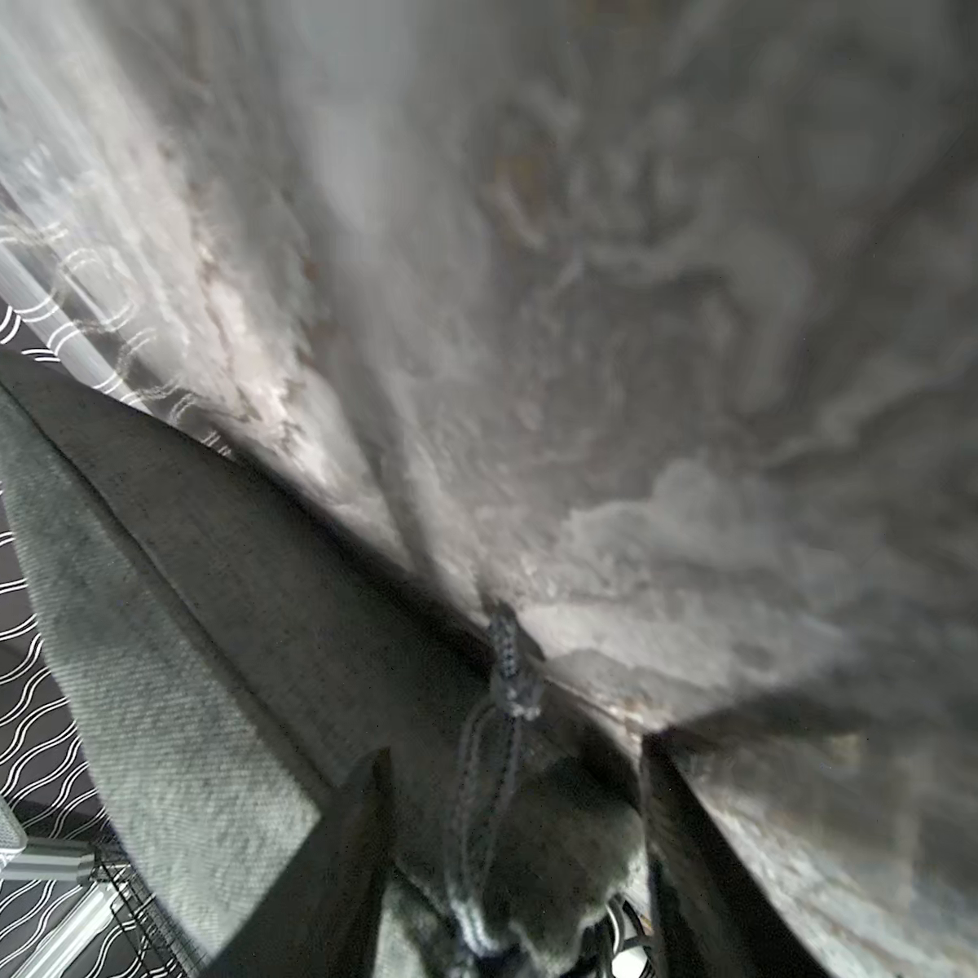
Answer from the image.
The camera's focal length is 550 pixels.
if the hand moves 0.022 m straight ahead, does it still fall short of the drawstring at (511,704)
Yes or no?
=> No
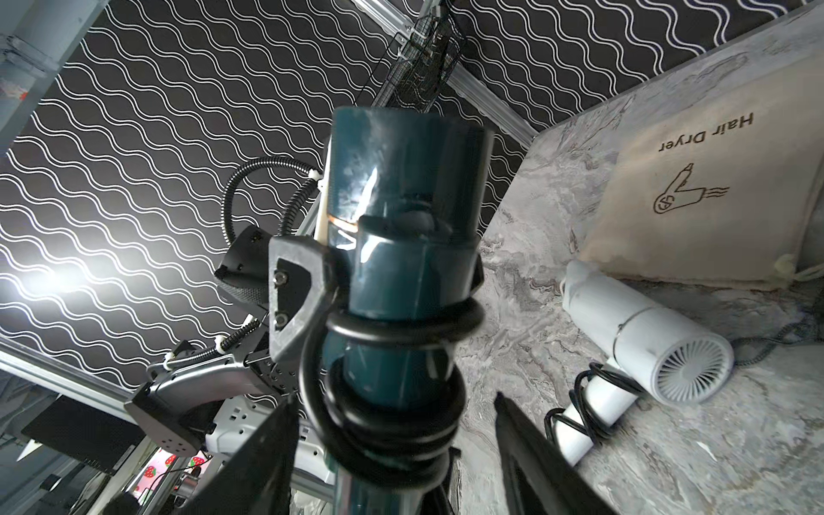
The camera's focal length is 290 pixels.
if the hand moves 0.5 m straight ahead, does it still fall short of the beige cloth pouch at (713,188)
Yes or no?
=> No
